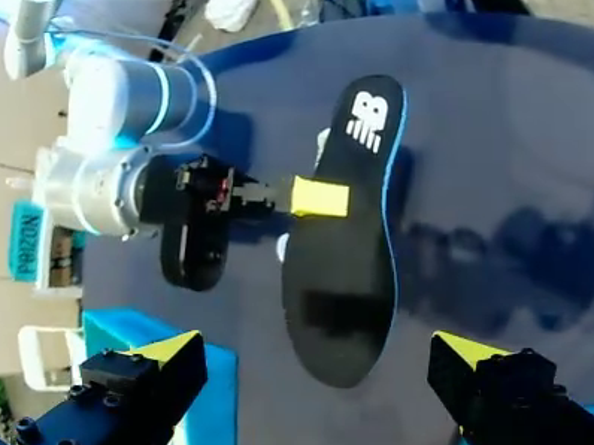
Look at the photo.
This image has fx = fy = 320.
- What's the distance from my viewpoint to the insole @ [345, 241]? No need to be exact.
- Somewhere near 23 centimetres.
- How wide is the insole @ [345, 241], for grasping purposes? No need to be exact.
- Somewhere near 7 centimetres.
